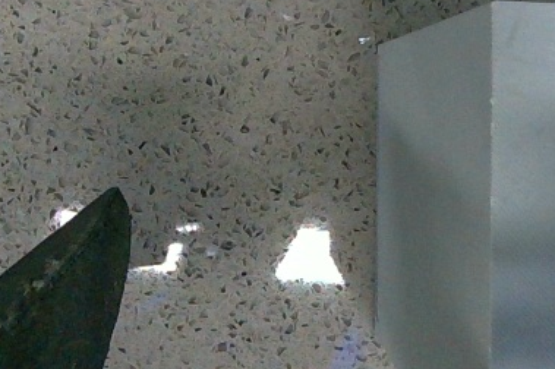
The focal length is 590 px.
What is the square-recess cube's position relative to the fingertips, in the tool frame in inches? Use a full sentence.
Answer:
In gripper coordinates, the offset from the fingertips to the square-recess cube is 1.0 inches right, 0.6 inches up and 0.2 inches forward.
